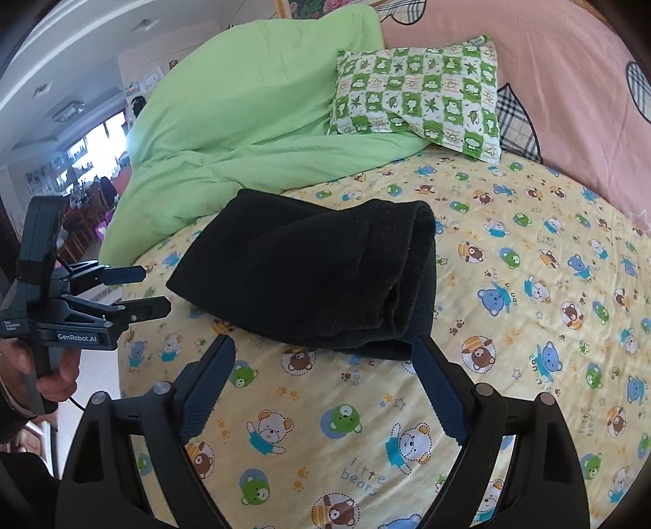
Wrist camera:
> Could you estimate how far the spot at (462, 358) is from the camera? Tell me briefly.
Somewhere near 16.1cm.
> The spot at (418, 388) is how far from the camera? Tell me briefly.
That's 15.7cm.
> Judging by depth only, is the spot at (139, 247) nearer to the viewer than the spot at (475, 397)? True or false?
False.
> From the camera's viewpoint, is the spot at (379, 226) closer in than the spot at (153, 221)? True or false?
True.
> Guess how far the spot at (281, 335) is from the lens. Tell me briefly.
I'd estimate 18.1cm.
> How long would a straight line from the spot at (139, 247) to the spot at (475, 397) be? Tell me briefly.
The distance is about 48.7cm.
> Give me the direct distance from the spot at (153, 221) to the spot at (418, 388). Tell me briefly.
~44.8cm
